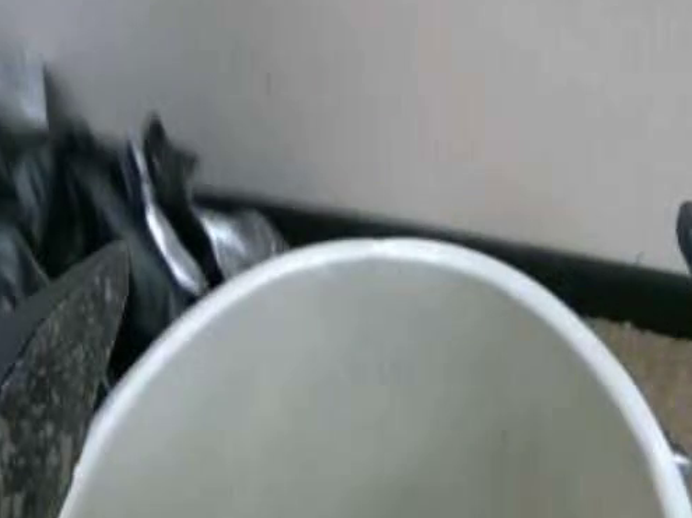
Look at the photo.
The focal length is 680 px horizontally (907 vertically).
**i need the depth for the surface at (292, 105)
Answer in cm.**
61.3 centimeters.

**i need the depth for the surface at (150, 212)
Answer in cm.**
58.0 centimeters.

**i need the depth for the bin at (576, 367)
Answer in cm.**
29.7 centimeters.

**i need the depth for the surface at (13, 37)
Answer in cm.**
70.6 centimeters.

